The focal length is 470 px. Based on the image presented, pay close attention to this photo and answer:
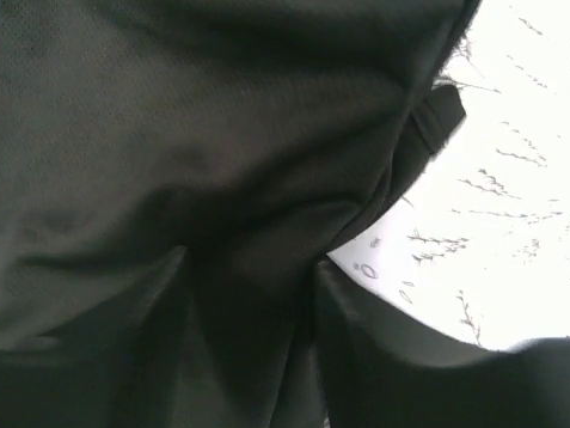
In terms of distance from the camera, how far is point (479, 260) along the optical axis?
0.481 feet

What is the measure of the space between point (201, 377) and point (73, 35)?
0.113 m

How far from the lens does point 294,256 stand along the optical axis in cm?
14.2

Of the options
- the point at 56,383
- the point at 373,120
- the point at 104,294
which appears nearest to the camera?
the point at 56,383

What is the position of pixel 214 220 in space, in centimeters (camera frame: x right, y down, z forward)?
(-2.1, 0.2, 13.8)

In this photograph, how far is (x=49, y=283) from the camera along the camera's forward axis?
146mm

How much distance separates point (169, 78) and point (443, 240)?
95 millimetres

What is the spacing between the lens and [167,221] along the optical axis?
13.7cm

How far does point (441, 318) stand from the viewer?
0.152 meters

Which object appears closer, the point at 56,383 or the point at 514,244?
the point at 56,383

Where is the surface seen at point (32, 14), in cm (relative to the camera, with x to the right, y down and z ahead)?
(-7.5, -5.9, 13.2)

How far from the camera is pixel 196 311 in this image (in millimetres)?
149

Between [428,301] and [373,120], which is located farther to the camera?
[428,301]

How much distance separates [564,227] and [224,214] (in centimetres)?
9.9

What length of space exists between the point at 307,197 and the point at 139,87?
5.8cm

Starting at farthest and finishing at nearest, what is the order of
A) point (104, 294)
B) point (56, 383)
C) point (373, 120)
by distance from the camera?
point (104, 294)
point (373, 120)
point (56, 383)

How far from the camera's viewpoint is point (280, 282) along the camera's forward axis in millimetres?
144

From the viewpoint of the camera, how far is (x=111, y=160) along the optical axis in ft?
0.449

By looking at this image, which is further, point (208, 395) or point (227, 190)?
point (208, 395)

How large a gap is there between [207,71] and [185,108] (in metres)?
0.012

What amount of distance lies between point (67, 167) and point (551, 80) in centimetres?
14.2

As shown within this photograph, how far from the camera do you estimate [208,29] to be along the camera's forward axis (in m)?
0.123

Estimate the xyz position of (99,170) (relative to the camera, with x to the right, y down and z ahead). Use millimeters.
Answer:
(-56, -13, 138)
